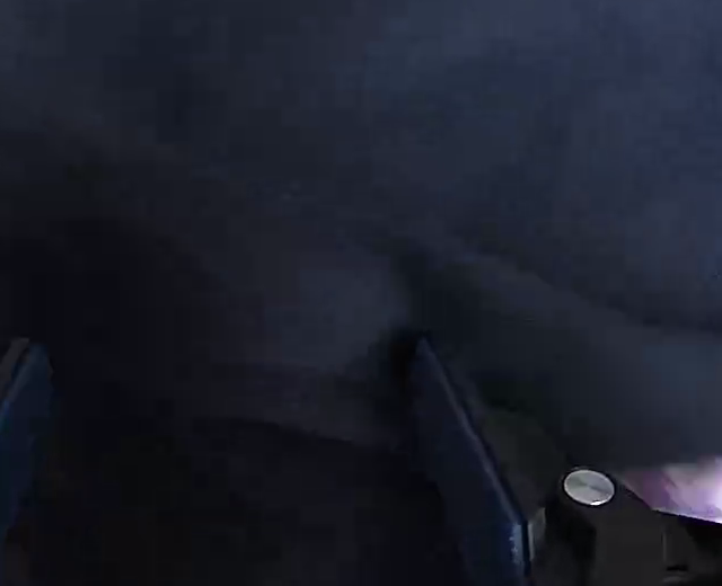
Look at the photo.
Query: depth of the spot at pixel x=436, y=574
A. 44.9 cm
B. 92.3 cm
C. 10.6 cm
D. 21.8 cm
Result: C
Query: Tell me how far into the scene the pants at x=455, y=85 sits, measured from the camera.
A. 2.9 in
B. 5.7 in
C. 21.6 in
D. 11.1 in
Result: B
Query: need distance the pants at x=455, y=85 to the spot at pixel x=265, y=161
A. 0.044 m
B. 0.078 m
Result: A
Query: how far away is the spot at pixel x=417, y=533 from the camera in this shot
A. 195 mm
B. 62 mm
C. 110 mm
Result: C
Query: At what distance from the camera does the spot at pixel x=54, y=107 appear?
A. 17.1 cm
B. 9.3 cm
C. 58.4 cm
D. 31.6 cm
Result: A
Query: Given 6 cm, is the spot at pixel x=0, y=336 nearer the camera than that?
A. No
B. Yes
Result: A
